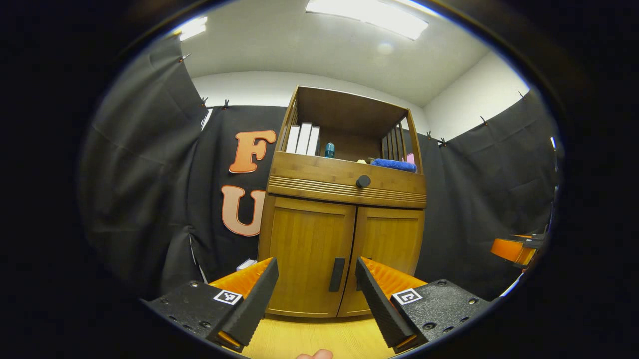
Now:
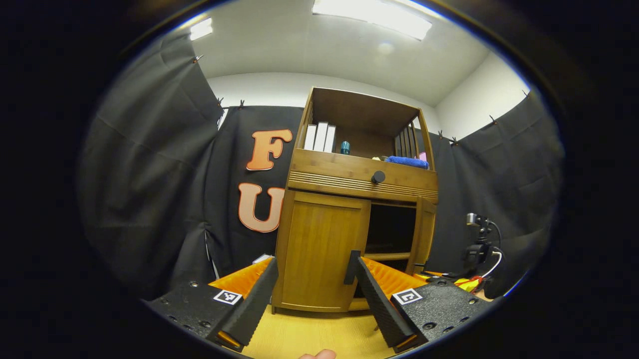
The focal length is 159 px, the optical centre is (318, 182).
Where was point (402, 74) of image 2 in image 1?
[392, 74]
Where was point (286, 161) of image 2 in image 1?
[268, 164]
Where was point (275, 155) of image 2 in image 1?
[258, 157]
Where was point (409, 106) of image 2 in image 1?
[397, 107]
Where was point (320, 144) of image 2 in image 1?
[302, 147]
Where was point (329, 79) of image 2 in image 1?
[315, 78]
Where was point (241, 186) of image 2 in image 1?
[224, 189]
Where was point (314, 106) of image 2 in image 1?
[299, 106]
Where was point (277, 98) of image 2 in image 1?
[263, 97]
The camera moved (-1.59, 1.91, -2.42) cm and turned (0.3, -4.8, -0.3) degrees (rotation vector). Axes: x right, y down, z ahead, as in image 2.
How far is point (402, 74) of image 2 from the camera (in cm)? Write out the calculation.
Match in image 1: (392, 74)
Lens distortion: too large to triangulate
Depth by eye ≈ 154.0 cm
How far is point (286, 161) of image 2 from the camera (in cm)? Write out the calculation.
Match in image 1: (268, 164)
Lens distortion: small
With the camera's turn undone = (268, 164) rotated by (-0.3, 4.8, 0.3) degrees = (282, 165)
Disparity in x = 282 - 286 = -4 px, too small to triangulate
Depth by eye ≈ 90.2 cm
